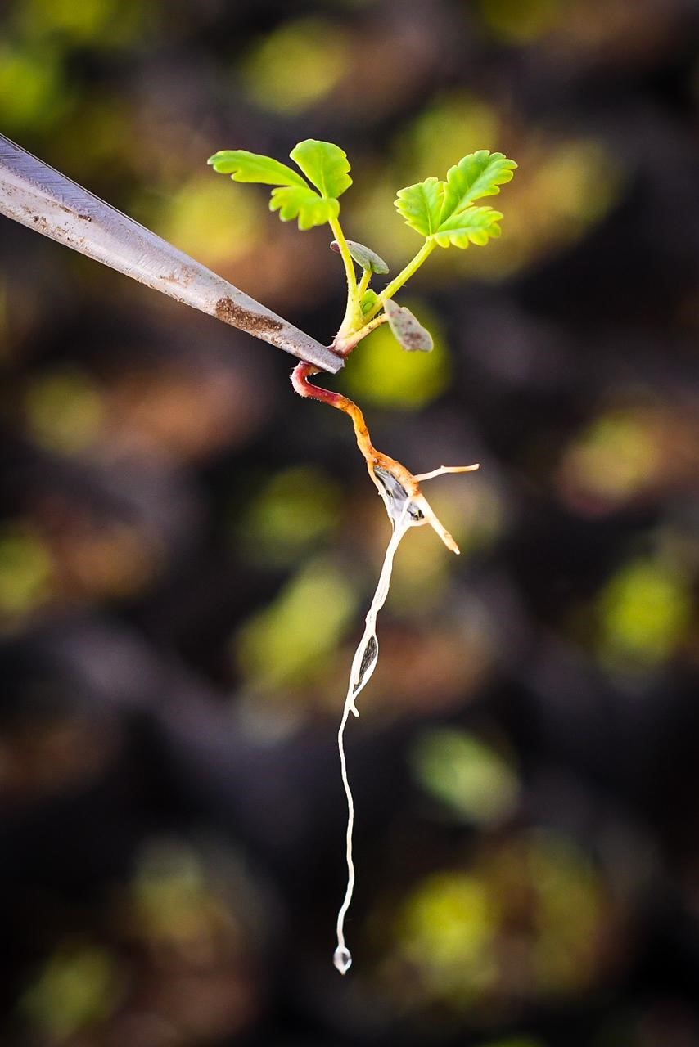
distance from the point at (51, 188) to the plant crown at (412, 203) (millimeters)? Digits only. 30
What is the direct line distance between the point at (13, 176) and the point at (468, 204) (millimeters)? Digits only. 37
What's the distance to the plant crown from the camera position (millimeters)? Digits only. 117
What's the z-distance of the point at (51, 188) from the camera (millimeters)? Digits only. 104
